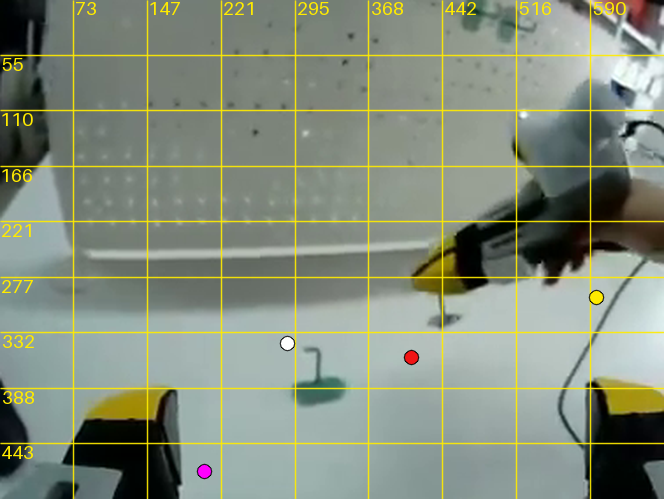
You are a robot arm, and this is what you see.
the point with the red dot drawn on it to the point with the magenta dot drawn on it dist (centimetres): 22
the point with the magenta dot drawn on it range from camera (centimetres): 23
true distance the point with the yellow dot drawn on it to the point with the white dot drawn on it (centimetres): 46
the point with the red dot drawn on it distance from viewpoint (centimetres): 35
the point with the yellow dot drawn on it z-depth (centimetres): 47
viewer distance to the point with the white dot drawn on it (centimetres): 35
